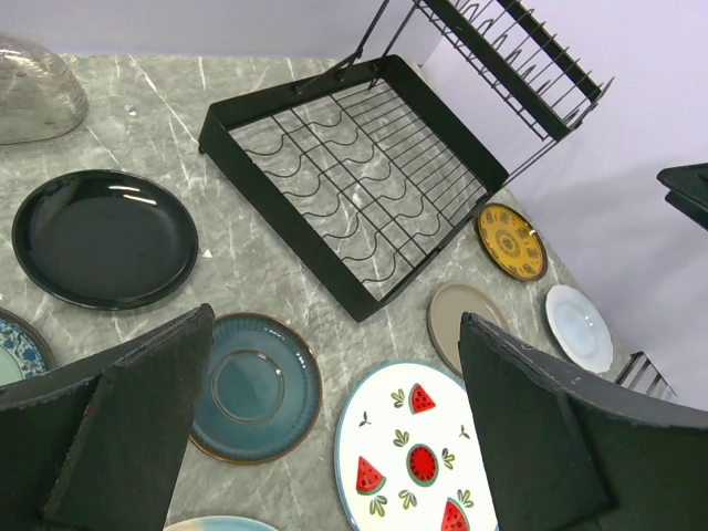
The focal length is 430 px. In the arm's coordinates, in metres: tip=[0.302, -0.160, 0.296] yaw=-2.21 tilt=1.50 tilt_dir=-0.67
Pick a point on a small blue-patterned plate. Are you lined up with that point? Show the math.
Small blue-patterned plate: at (17, 349)
Spot straight below the gripper: (187, 462)
Error right in the image ≈ -0.145 m
Error up in the image ≈ 0.064 m
Image right, in the arm's axes = (cos(yaw), sin(yaw)) = (cos(-2.21), sin(-2.21)) = (-0.597, -0.803)
Image up, in the arm's axes = (-sin(yaw), cos(yaw)) = (0.803, -0.597)
Move = error right * image right + error up * image up = -0.145 * (-0.597, -0.803) + 0.064 * (0.803, -0.597) = (0.138, 0.078) m
Target = tip + move = (0.302, -0.160) + (0.138, 0.078) = (0.440, -0.082) m
Distance to move = sqrt(0.138^2 + 0.078^2) = 0.159 m
Lined up (within 0.02 m)? 0.159 >= 0.02, so no
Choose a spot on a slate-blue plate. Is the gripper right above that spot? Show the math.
Slate-blue plate: at (252, 384)
Spot straight below the gripper: (187, 462)
Error right in the image ≈ 0.043 m
Error up in the image ≈ 0.073 m
Image right, in the arm's axes = (cos(yaw), sin(yaw)) = (cos(-2.21), sin(-2.21)) = (-0.597, -0.803)
Image up, in the arm's axes = (-sin(yaw), cos(yaw)) = (0.803, -0.597)
Move = error right * image right + error up * image up = 0.043 * (-0.597, -0.803) + 0.073 * (0.803, -0.597) = (0.033, -0.078) m
Target = tip + move = (0.302, -0.160) + (0.033, -0.078) = (0.335, -0.238) m
Distance to move = sqrt(0.033^2 + (-0.078)^2) = 0.085 m
Lined up (within 0.02 m)? 0.085 >= 0.02, so no
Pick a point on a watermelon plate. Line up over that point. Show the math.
Watermelon plate: at (414, 451)
Spot straight below the gripper: (187, 462)
Error right in the image ≈ 0.224 m
Error up in the image ≈ 0.034 m
Image right, in the arm's axes = (cos(yaw), sin(yaw)) = (cos(-2.21), sin(-2.21)) = (-0.597, -0.803)
Image up, in the arm's axes = (-sin(yaw), cos(yaw)) = (0.803, -0.597)
Move = error right * image right + error up * image up = 0.224 * (-0.597, -0.803) + 0.034 * (0.803, -0.597) = (-0.106, -0.200) m
Target = tip + move = (0.302, -0.160) + (-0.106, -0.200) = (0.196, -0.360) m
Distance to move = sqrt((-0.106)^2 + (-0.200)^2) = 0.226 m
Already lined up (within 0.02 m)? 0.226 >= 0.02, so no
